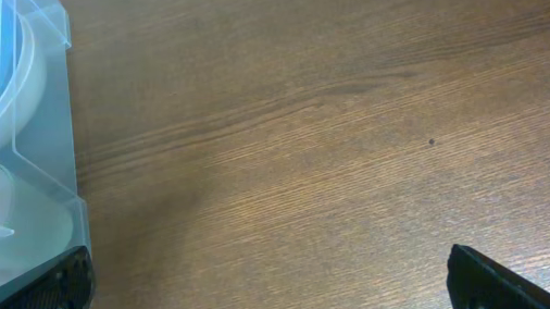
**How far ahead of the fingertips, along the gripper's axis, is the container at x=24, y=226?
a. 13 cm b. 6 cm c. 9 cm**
a. 13 cm

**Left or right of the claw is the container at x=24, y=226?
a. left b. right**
a. left

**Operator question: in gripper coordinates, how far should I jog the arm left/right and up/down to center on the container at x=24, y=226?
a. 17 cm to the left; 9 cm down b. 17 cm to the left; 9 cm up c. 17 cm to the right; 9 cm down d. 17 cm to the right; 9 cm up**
a. 17 cm to the left; 9 cm down

